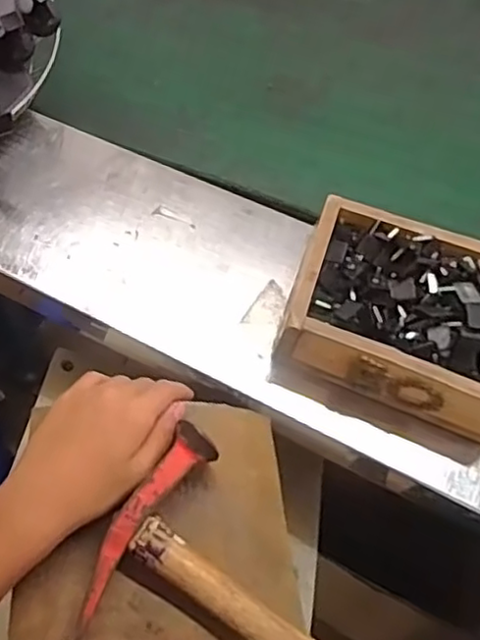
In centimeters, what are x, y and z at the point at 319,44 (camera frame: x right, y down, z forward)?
(10.8, -38.2, 83.9)

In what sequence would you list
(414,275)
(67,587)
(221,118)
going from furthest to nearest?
(221,118) > (414,275) > (67,587)

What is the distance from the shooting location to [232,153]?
0.722 meters

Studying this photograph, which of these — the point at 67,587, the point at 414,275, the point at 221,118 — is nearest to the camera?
the point at 67,587

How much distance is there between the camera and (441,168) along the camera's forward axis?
737 mm

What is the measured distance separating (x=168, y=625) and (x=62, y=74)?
57.3 centimetres

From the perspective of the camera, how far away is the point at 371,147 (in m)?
0.749

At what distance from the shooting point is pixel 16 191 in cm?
59.7

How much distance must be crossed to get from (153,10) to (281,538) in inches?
27.73

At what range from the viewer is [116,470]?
0.428 m

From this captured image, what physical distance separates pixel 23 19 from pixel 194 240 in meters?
0.292

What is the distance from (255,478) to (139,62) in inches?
21.11

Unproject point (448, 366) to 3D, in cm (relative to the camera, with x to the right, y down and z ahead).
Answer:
(15.1, 2.7, 53.1)

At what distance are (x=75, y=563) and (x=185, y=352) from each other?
19.7cm

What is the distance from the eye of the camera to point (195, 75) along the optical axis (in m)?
0.771

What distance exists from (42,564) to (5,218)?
31.7cm

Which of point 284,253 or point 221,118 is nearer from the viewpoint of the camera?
point 284,253

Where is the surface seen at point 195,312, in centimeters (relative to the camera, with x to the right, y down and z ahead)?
(-4.3, -1.2, 57.6)

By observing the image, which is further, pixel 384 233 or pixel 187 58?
pixel 187 58

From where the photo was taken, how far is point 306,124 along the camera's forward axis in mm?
759

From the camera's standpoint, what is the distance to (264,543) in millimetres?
471

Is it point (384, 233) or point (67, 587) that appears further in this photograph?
point (384, 233)

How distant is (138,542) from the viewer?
42.8 cm
